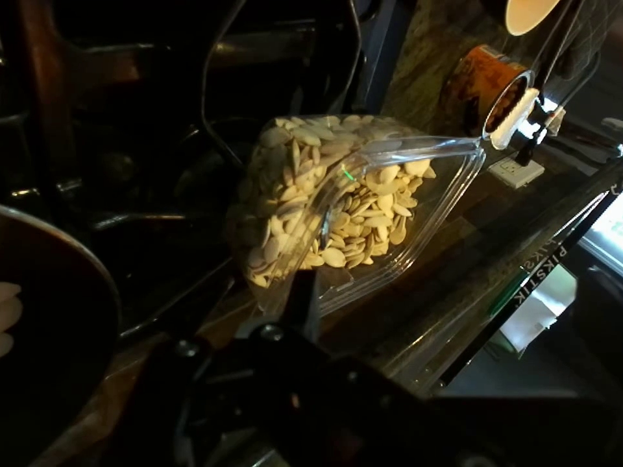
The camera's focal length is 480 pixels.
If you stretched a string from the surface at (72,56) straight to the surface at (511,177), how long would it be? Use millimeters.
734 millimeters.

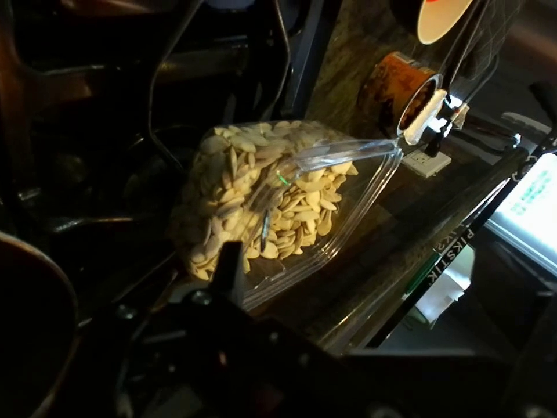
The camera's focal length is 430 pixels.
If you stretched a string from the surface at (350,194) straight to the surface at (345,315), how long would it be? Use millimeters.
175 millimeters.

